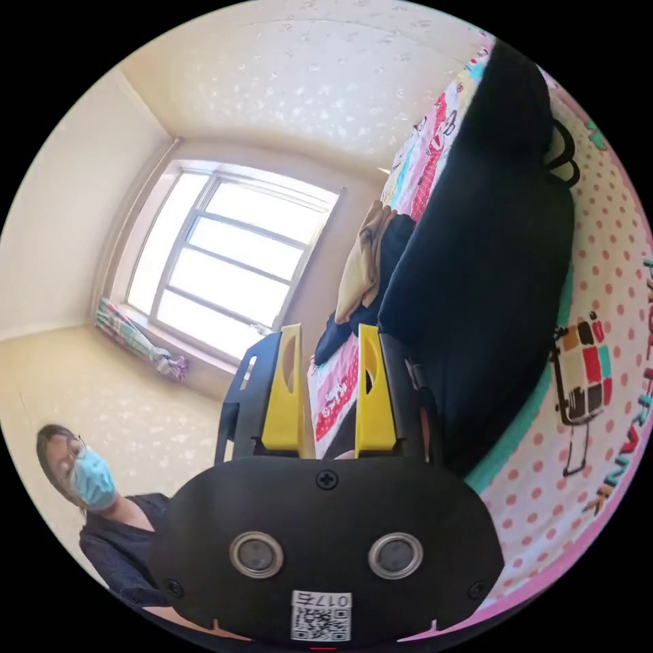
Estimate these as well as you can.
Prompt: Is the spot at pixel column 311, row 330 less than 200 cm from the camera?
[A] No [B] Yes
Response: B

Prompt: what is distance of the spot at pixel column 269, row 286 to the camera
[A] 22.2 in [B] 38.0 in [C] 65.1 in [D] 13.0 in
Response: C

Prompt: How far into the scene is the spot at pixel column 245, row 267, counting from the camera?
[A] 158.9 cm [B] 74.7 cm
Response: A

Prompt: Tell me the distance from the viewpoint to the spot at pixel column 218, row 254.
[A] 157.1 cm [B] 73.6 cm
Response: A

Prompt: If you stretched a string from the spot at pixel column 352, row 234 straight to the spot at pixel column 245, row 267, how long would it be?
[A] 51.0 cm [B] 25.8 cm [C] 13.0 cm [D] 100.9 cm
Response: D

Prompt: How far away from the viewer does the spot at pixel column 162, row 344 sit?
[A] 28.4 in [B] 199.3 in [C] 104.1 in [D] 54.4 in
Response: D

